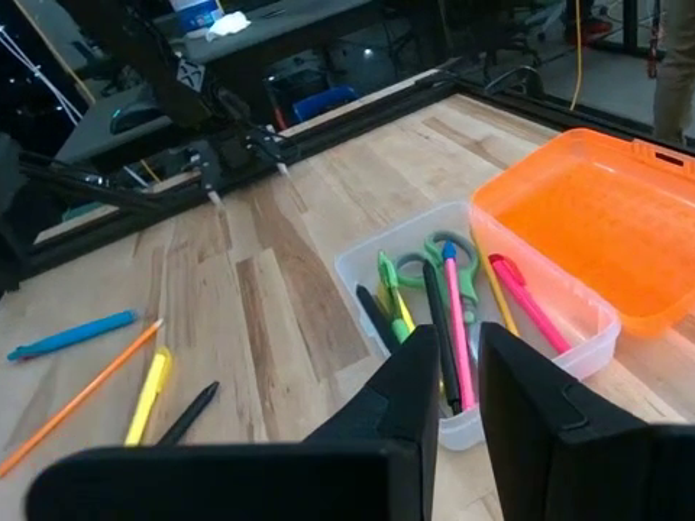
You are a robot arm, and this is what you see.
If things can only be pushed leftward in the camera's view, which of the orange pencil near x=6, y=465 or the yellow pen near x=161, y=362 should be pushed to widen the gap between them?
The orange pencil
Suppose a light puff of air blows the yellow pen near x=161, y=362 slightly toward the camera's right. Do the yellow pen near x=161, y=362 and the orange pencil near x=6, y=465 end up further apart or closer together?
Further apart
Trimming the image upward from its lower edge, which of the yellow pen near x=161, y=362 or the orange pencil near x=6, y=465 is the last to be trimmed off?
The yellow pen
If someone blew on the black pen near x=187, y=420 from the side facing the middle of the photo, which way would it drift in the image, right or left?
Left
